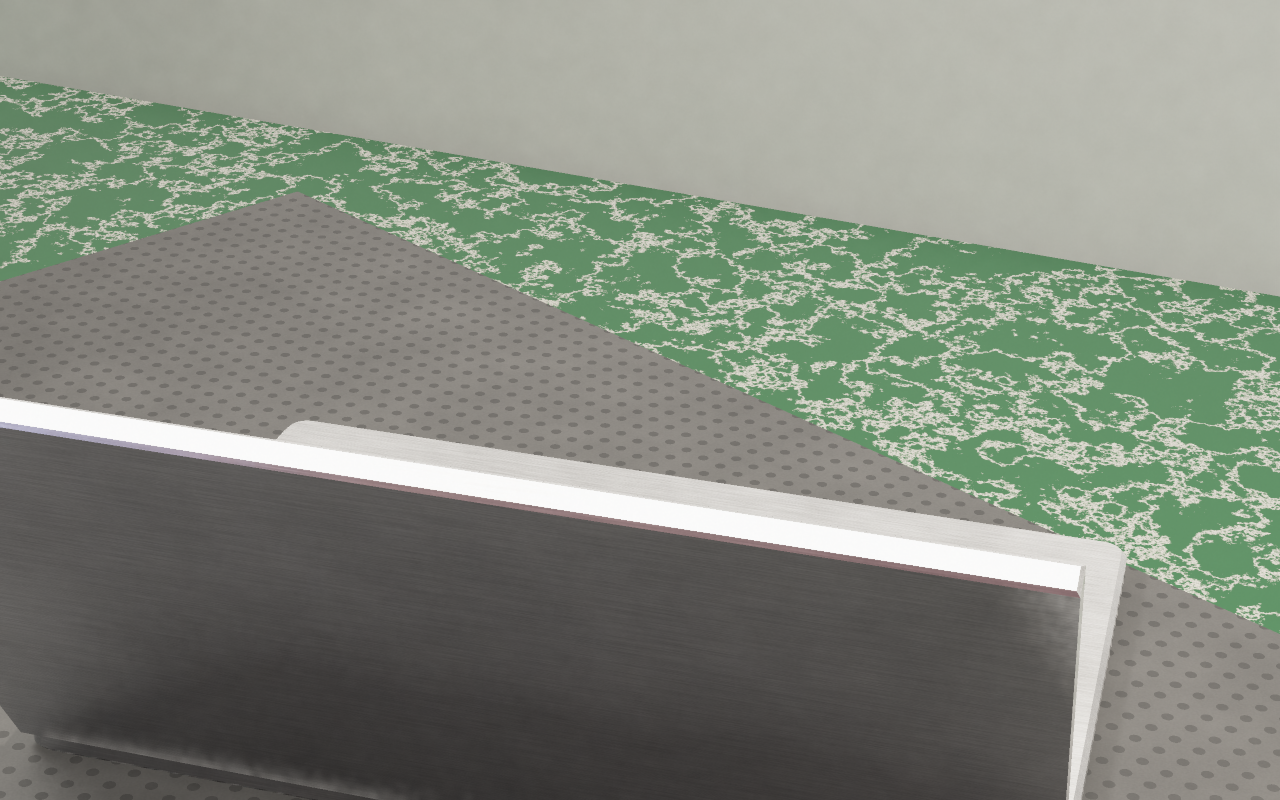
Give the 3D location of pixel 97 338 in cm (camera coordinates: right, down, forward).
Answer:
(-22.6, -2.6, 101.9)

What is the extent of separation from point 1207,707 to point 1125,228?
92.96 inches

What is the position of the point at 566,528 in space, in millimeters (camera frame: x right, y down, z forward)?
(-16, 29, 545)

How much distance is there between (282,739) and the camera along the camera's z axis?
69.9 centimetres

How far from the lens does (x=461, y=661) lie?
0.622m

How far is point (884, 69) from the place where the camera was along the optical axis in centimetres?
312.6

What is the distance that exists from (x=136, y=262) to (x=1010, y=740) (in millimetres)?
615

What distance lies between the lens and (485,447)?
0.914 m

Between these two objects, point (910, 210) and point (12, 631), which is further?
point (910, 210)

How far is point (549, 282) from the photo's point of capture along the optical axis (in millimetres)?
3029

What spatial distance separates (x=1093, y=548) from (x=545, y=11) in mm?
2501

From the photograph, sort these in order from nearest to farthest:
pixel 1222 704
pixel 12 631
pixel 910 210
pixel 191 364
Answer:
pixel 12 631 < pixel 1222 704 < pixel 191 364 < pixel 910 210

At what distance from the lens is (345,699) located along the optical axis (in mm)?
662

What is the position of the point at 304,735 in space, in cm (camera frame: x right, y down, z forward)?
(-9.5, 9.5, 69.2)

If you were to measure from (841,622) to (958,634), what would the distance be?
0.027 meters

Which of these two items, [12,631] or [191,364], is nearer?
[12,631]

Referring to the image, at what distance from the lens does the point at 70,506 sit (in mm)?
599

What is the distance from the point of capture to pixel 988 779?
604 mm

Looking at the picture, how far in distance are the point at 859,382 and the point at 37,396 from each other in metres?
1.893

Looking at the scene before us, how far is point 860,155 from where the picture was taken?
3.188 meters

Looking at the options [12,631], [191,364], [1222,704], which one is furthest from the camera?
[191,364]

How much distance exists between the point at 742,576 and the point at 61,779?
11.32 inches
